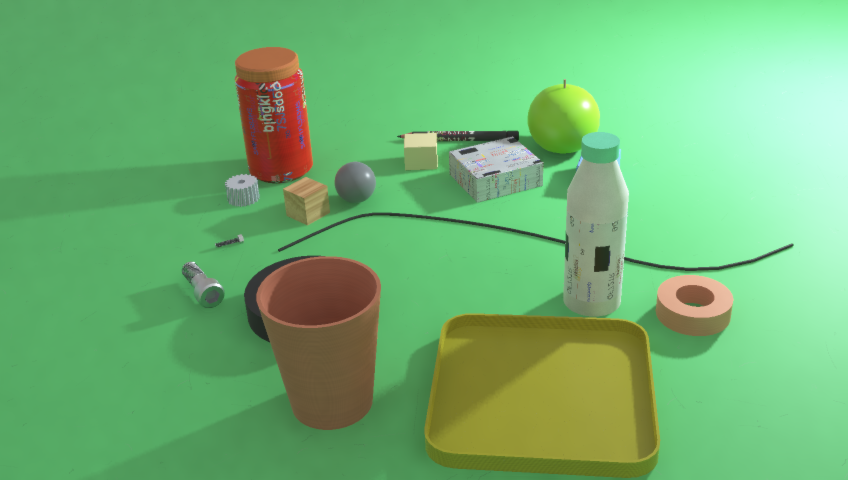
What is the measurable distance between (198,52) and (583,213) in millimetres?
802

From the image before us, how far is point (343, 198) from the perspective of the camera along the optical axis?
3.373ft

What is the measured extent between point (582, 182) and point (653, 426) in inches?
7.87

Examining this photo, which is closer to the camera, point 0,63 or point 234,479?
point 234,479

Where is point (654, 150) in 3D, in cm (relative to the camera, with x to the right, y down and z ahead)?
(25.6, -9.9, 111.2)

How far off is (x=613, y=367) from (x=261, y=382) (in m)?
0.28

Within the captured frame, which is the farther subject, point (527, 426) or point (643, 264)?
point (643, 264)

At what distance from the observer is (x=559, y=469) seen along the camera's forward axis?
702 mm

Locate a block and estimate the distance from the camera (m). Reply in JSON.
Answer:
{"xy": [420, 151], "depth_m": 1.084}

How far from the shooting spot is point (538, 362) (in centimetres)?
80.4

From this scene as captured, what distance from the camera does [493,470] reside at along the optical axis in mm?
710

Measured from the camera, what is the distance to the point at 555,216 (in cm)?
100.1

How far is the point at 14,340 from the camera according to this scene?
0.86 metres

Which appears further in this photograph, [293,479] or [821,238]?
[821,238]

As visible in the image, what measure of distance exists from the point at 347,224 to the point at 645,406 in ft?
1.24

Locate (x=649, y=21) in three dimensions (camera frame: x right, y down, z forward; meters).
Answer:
(0.327, -0.317, 1.452)

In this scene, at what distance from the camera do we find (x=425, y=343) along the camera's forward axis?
2.744ft

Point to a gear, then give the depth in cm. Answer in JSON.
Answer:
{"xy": [242, 190], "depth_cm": 103.5}

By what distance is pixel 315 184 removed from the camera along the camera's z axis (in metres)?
1.01
